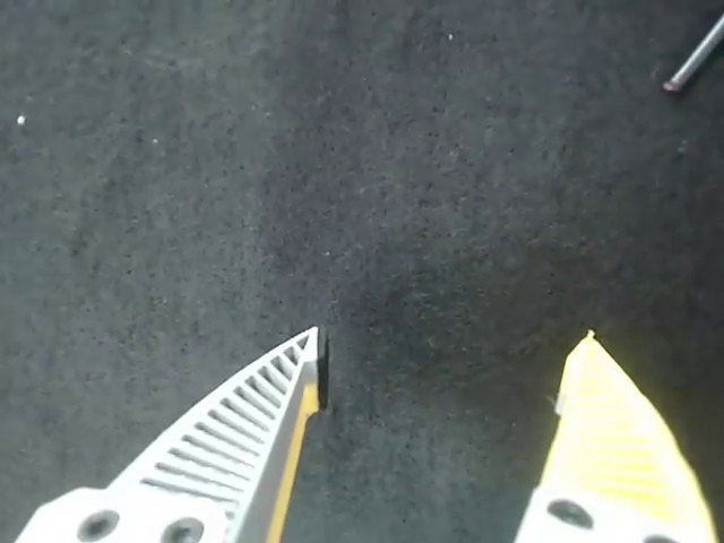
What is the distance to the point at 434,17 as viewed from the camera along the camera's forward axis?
0.12m

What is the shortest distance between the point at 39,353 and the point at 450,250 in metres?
0.12

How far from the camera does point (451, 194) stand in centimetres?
12.5

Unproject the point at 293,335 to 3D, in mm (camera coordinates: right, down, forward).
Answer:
(-15, 19, 137)

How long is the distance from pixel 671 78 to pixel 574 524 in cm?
9.7

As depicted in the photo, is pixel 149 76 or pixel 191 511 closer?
pixel 191 511

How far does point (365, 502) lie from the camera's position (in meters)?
0.14

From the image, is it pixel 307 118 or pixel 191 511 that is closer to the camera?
pixel 191 511

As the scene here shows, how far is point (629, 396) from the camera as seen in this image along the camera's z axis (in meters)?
0.10

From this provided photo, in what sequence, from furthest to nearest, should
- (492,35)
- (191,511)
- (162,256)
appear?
(162,256)
(492,35)
(191,511)

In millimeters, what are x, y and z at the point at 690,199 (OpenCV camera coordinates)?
(78, -15, 118)

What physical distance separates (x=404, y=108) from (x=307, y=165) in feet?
0.09

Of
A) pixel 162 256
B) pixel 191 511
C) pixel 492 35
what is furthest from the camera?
pixel 162 256

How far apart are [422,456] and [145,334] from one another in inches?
3.25

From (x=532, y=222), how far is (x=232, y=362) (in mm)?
86

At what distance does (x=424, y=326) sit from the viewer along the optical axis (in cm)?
13.1

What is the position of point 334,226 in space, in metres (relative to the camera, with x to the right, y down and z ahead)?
(-0.004, -0.010, 0.130)

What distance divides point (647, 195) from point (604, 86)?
2.7 centimetres

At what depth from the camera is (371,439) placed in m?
0.14

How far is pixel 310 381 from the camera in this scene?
0.11 metres

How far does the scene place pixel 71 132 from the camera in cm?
13.7

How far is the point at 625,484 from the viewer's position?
79mm
